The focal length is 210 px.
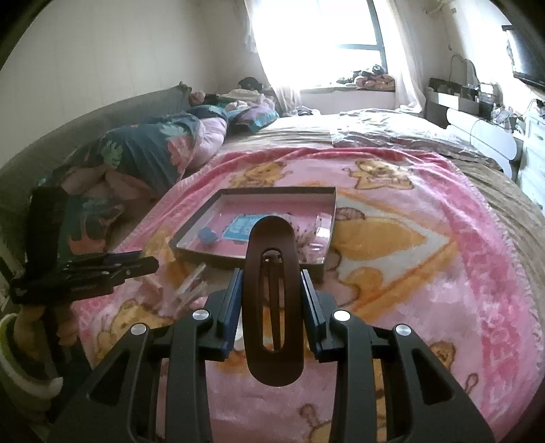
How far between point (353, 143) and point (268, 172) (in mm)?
363

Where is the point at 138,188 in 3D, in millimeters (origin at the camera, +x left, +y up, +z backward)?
(461, 123, -619)

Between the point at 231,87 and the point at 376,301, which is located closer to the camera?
the point at 376,301

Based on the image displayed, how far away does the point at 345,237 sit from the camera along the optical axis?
1.171 ft

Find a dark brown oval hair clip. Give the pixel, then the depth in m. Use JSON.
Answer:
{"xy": [273, 307], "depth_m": 0.121}

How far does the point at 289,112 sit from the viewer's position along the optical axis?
2308 mm

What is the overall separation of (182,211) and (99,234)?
28.6cm

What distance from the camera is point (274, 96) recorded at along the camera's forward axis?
2318mm

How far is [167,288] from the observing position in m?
0.329

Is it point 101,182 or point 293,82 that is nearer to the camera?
point 101,182

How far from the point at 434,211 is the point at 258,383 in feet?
1.473

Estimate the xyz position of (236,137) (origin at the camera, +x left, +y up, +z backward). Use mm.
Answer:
(226, 583, -1311)

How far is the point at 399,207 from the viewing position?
15.28 inches

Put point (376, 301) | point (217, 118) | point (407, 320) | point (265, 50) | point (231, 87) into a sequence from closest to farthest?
point (407, 320) → point (376, 301) → point (217, 118) → point (265, 50) → point (231, 87)

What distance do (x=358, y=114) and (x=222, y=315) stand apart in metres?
1.691

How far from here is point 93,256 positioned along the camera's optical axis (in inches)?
7.23

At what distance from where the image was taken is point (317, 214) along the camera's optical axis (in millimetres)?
421

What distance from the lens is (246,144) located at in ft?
3.538
